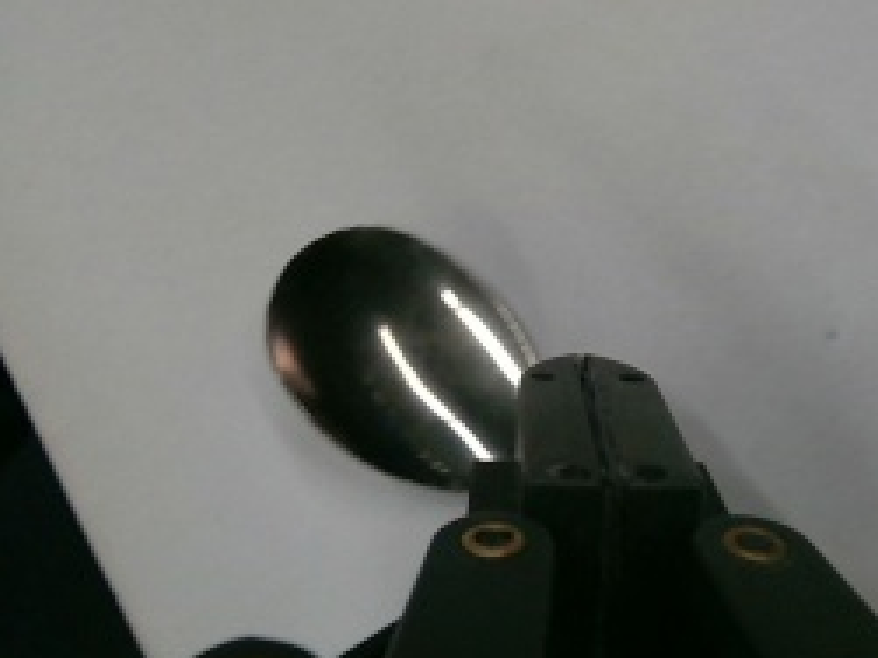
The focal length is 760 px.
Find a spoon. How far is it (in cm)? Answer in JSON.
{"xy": [397, 348], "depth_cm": 11.2}
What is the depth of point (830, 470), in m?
0.12
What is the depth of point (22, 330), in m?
0.15
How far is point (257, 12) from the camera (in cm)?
17.2
